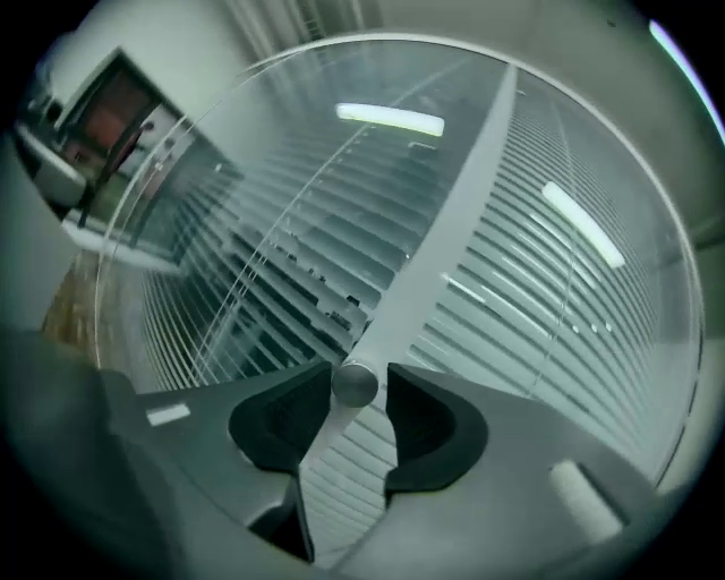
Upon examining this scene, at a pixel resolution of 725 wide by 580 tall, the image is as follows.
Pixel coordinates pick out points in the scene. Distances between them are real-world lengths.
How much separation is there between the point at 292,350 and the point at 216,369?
12.0cm

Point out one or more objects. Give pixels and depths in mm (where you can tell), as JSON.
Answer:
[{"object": "tilt wand", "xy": [355, 386], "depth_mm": 97}, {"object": "screen", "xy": [113, 114]}]

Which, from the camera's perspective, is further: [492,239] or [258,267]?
[258,267]

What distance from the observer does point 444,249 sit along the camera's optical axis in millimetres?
126

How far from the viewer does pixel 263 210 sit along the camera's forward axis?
0.635 feet

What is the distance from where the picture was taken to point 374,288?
0.148 m

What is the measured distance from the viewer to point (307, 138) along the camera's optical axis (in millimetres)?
212

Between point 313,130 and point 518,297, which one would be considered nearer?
point 518,297

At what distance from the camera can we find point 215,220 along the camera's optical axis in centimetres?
20.9

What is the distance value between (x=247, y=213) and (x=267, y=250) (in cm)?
8.1

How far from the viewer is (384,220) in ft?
0.527

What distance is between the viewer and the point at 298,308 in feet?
0.514

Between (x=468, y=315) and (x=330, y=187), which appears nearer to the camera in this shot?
(x=468, y=315)

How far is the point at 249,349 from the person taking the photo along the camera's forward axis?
0.157 m

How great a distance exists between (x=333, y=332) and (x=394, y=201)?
142mm

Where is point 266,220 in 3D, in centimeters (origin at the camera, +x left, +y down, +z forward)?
(11.9, -8.1, 18.8)

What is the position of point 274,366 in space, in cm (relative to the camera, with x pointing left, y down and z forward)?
(8.7, 8.0, 14.9)

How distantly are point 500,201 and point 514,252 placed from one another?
54mm
